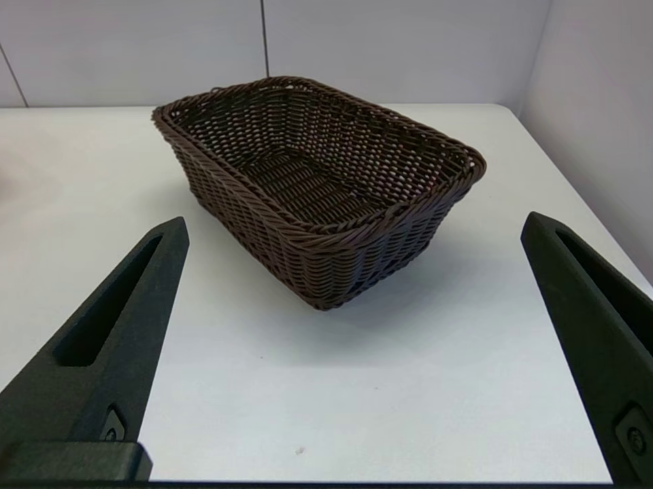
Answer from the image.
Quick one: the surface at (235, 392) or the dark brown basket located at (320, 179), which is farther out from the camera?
The dark brown basket located at (320, 179).
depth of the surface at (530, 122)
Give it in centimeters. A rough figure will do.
68 cm.
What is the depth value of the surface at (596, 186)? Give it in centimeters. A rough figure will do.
51 cm.
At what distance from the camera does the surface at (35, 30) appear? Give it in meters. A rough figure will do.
0.63 m.
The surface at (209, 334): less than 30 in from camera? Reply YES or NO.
YES.
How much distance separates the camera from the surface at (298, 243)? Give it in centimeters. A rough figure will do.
30 cm.
